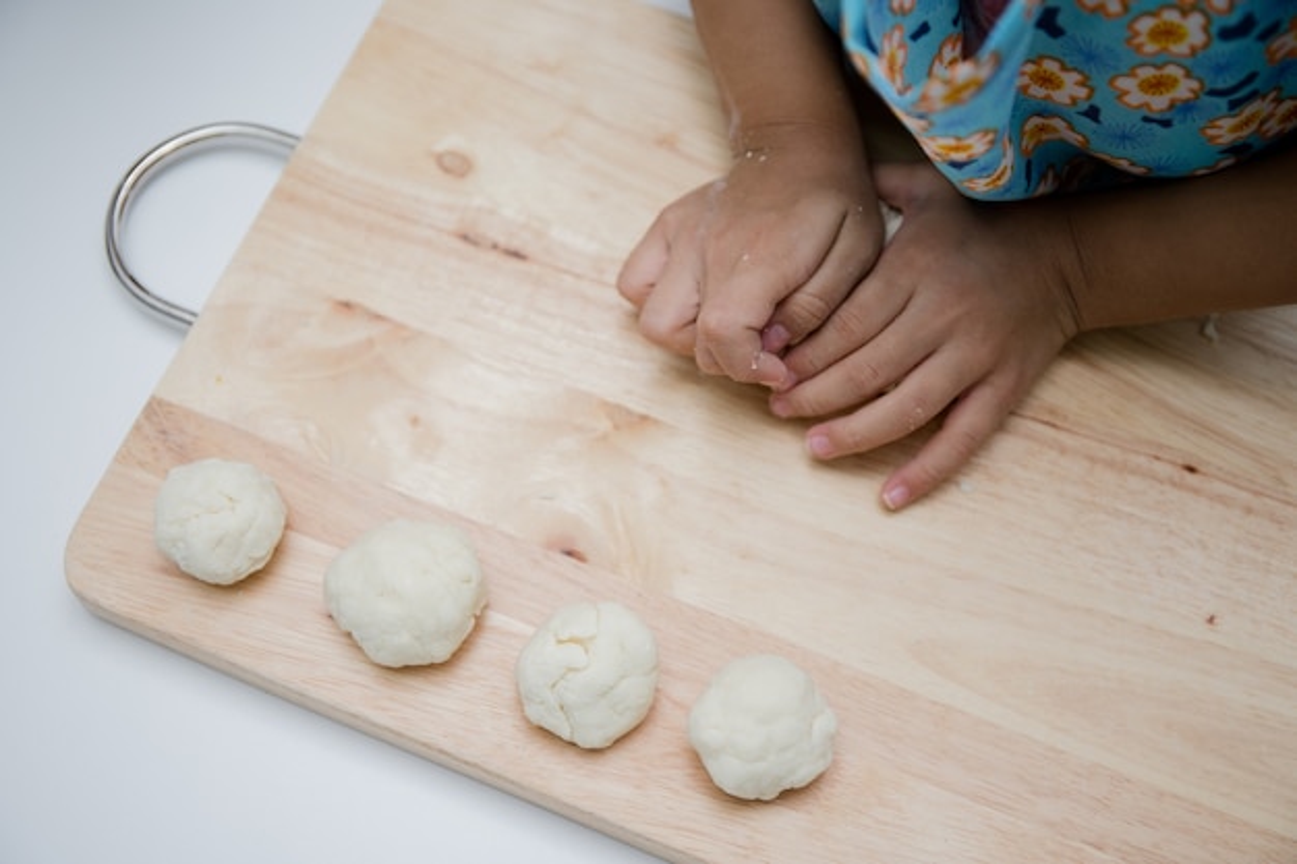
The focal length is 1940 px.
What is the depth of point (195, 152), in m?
0.629
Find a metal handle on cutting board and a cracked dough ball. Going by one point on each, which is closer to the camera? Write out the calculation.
Metal handle on cutting board: pixel (156, 164), depth ≈ 62.0 cm
Cracked dough ball: pixel (407, 591), depth ≈ 51.8 cm
Compare the depths: 51.8 < 62.0
Answer: cracked dough ball
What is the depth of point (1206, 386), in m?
0.567
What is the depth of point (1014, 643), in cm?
54.0
